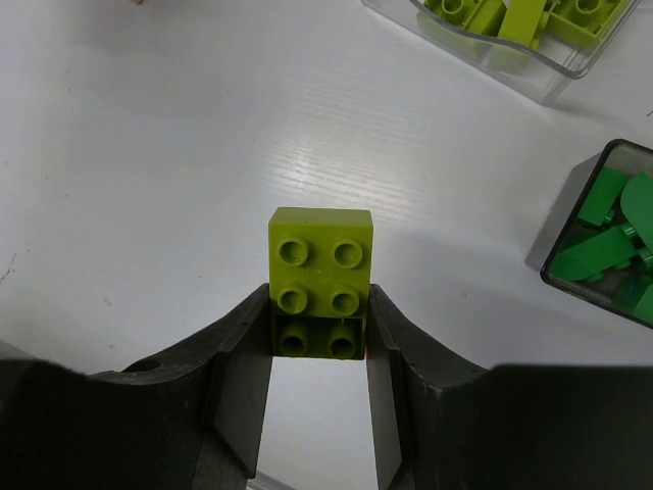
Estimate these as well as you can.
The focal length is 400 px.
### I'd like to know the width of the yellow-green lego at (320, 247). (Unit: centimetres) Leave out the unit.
3.1

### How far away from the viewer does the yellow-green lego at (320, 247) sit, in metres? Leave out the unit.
0.122

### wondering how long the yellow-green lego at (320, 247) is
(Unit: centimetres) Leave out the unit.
5.0

